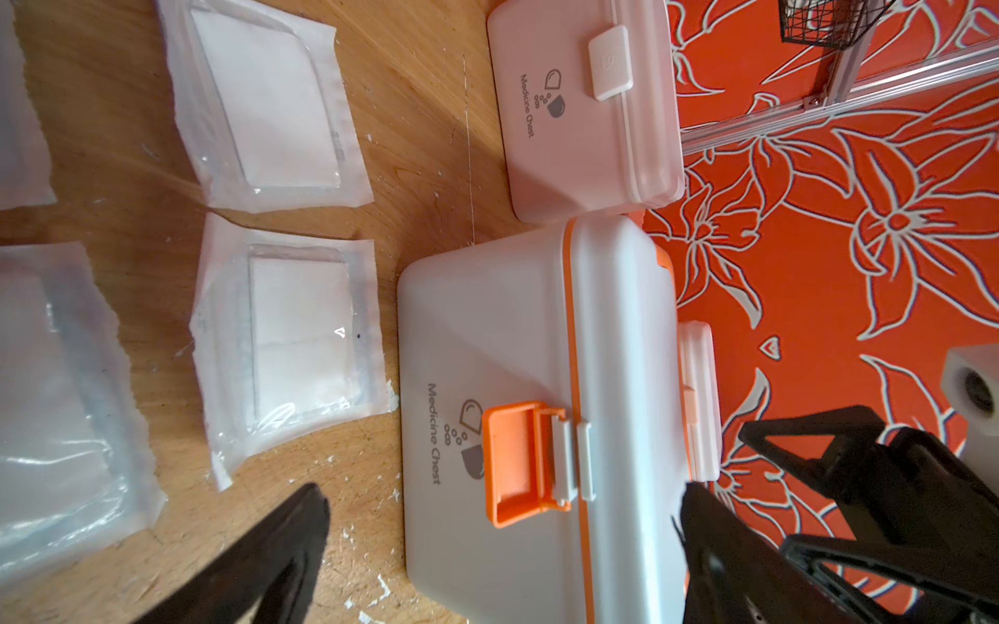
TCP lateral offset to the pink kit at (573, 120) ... Right by 2.5 in.
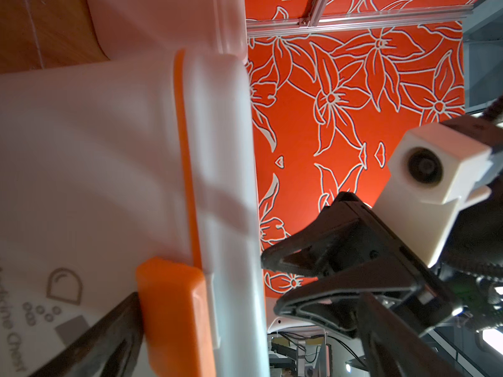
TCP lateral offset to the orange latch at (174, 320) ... Left by 1.1 in.
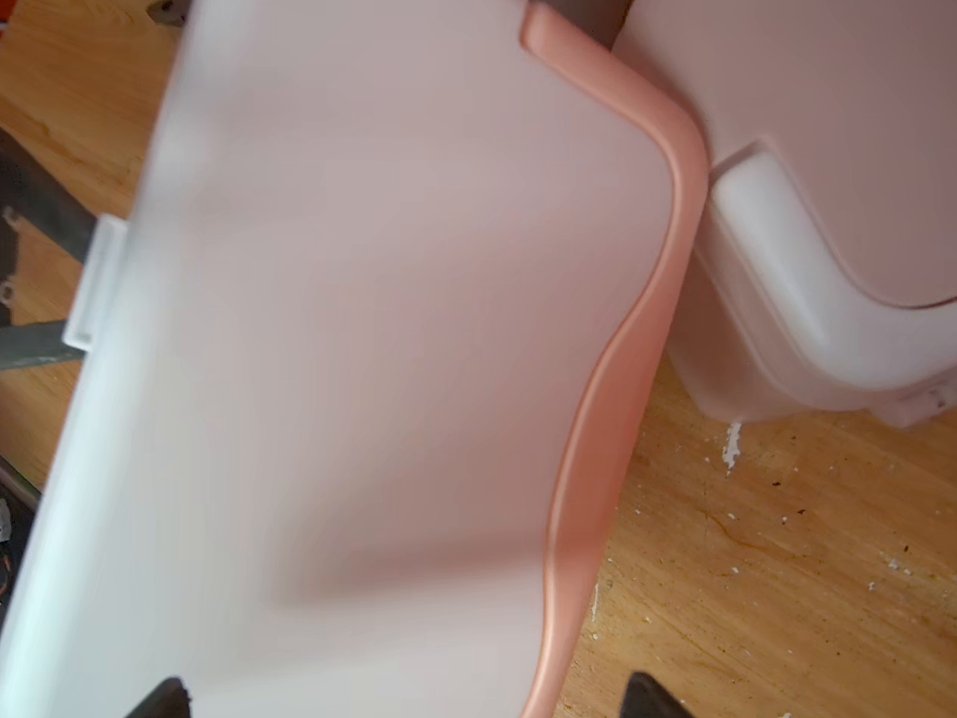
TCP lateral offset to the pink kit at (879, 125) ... Right by 5.3 in.
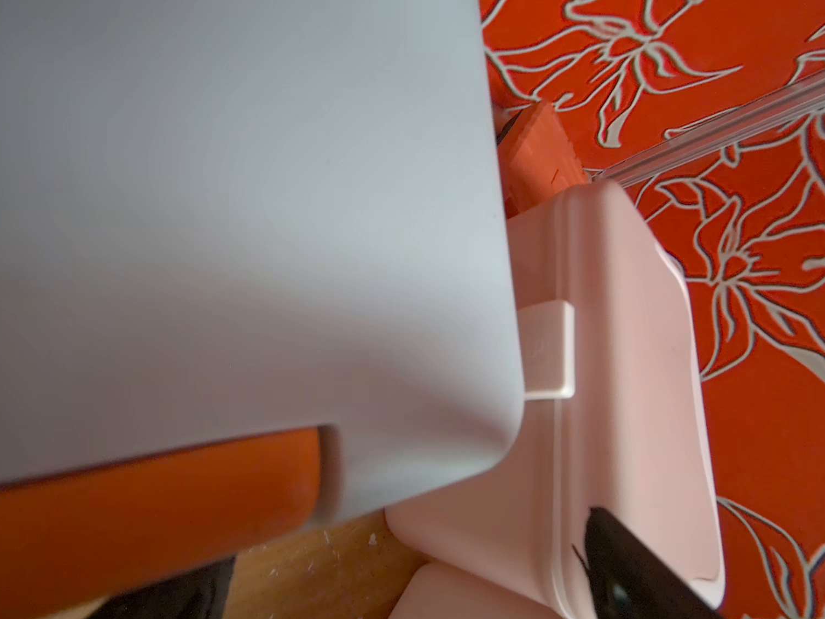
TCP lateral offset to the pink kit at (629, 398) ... Right by 3.9 in.
